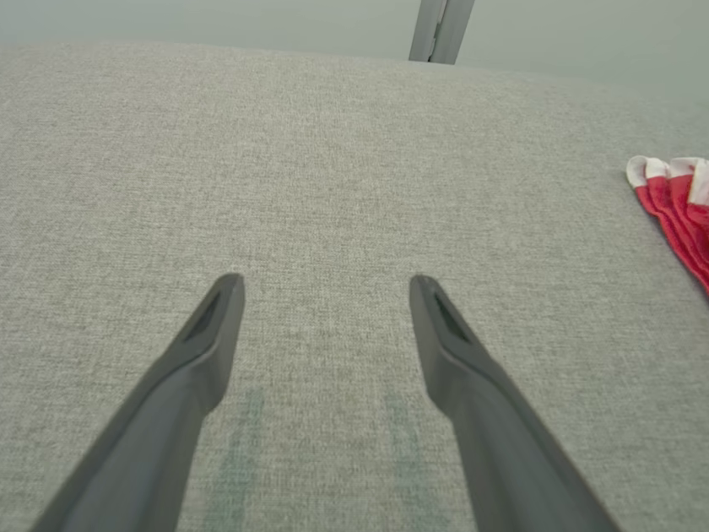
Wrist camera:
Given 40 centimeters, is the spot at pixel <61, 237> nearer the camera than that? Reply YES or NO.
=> YES
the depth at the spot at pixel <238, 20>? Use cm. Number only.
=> 57.3
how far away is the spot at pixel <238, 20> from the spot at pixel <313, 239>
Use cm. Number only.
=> 53.7
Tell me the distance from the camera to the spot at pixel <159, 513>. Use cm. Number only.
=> 6.1
